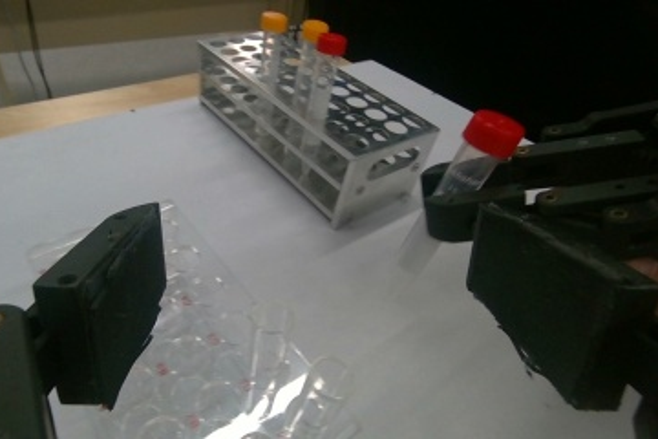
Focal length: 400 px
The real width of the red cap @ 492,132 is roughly 0.8 in.
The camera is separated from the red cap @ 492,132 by 6.2 in.
